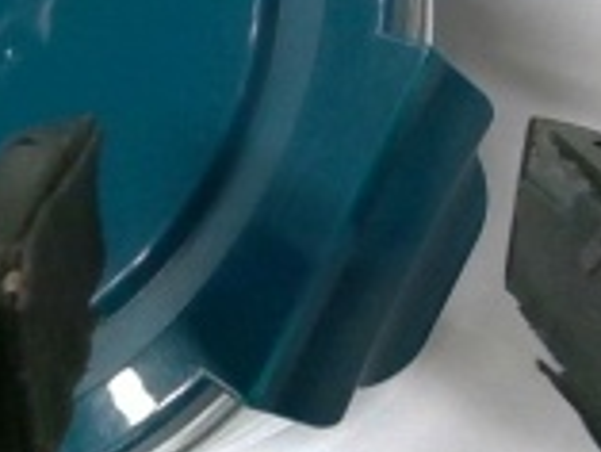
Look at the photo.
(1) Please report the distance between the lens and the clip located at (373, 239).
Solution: around 4.2 inches
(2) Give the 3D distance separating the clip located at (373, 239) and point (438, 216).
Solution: around 0.4 inches
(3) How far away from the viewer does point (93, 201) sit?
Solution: around 3.6 inches
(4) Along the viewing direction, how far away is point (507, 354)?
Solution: around 6.2 inches
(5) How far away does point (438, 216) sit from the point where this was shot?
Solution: around 4.3 inches
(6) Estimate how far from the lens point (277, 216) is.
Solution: around 4.3 inches
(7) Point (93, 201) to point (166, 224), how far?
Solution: around 0.8 inches
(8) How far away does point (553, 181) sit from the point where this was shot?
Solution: around 3.7 inches
